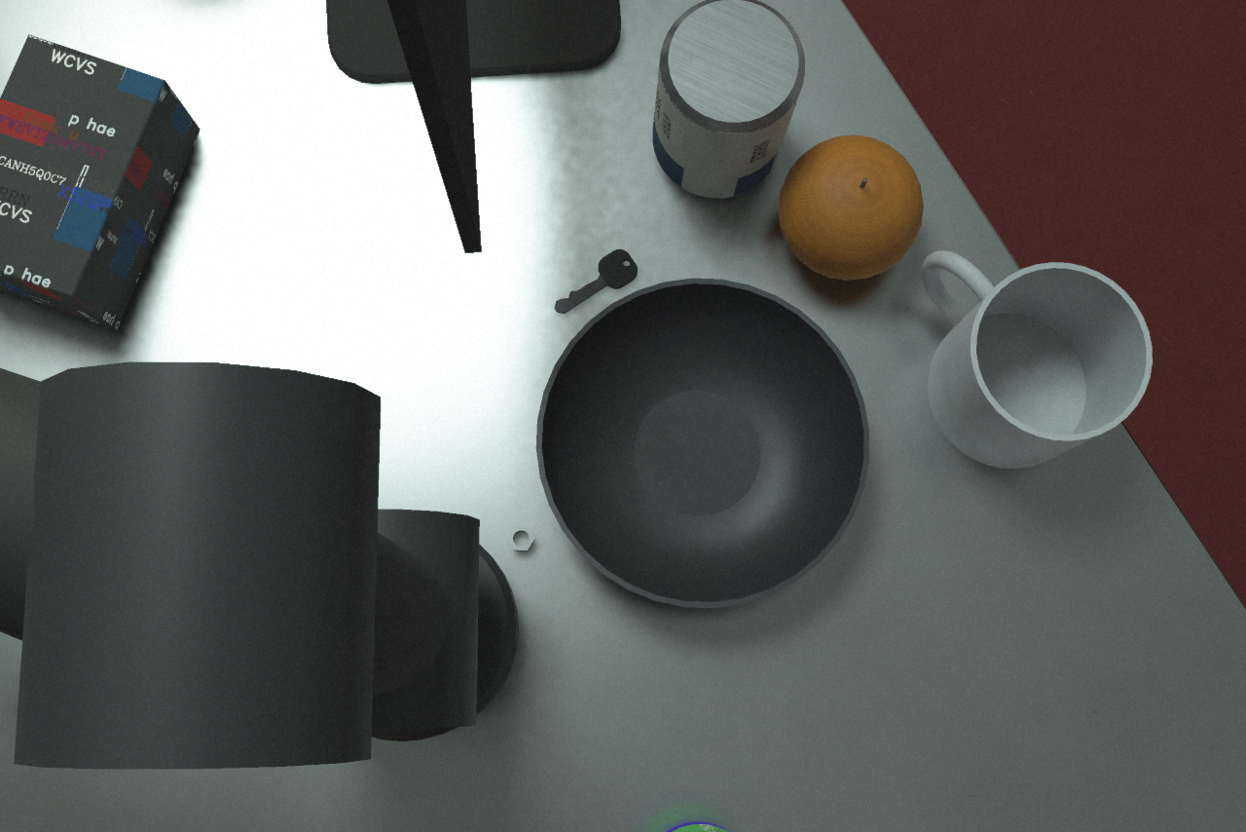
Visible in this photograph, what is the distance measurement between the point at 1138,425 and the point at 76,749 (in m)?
1.455

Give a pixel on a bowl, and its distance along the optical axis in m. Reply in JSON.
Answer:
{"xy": [703, 442], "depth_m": 0.816}

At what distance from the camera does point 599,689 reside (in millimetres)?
795

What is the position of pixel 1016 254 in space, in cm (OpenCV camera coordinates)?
(44.1, -18.1, 165.2)

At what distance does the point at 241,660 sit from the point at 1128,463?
604 mm

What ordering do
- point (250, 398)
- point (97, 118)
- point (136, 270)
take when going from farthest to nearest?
point (136, 270) > point (97, 118) > point (250, 398)

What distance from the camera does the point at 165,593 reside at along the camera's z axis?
1.133 feet

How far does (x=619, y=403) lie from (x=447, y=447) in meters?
0.099

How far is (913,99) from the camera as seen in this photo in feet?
5.519

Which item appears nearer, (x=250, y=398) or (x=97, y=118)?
(x=250, y=398)

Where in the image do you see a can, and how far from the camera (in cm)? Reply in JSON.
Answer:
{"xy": [725, 95], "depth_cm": 74.0}

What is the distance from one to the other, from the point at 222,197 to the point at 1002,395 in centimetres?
45.5

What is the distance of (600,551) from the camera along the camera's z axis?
77.9 centimetres

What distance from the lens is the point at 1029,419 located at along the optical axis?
822 millimetres

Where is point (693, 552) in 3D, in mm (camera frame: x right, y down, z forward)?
(38, 74, 800)

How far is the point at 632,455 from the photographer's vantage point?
81.4 cm

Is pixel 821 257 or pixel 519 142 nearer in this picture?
pixel 821 257

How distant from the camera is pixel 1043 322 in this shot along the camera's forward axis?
0.832 m

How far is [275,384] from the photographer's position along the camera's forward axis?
0.362 m
